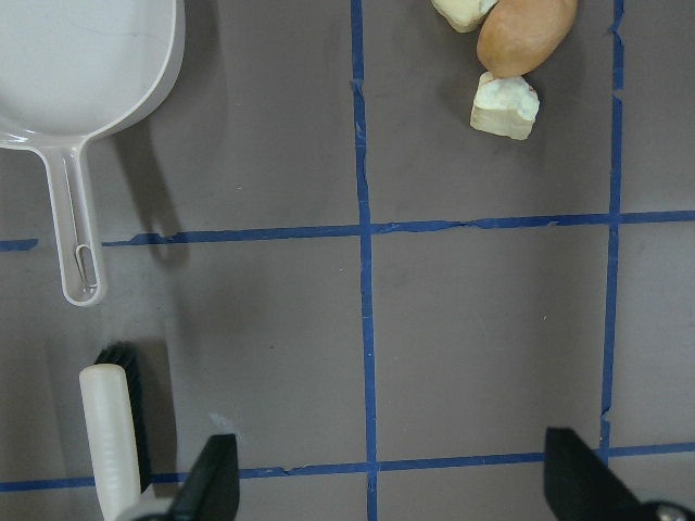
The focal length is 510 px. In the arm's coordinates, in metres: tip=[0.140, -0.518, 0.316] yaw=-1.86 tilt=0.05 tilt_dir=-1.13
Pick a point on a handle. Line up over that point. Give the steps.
Handle: pixel (80, 259)
Where the gripper would land: (351, 294)
Offset right in the picture ≈ -0.214 m
Offset up in the picture ≈ 0.044 m
Picture right, in the arm's axes = (cos(yaw), sin(yaw)) = (cos(-1.86), sin(-1.86)) = (-0.285, -0.958)
Picture up, in the arm's axes = (-sin(yaw), cos(yaw)) = (0.958, -0.285)
Move = offset right × picture right + offset up × picture up = -0.214 × (-0.285, -0.958) + 0.044 × (0.958, -0.285) = (0.103, 0.192) m
New position = tip + move = (0.140, -0.518) + (0.103, 0.192) = (0.243, -0.326) m
Distance to move = √(0.103² + 0.192²) = 0.218 m
Already lined up (within 0.02 m)? 0.218 ≥ 0.02, so no
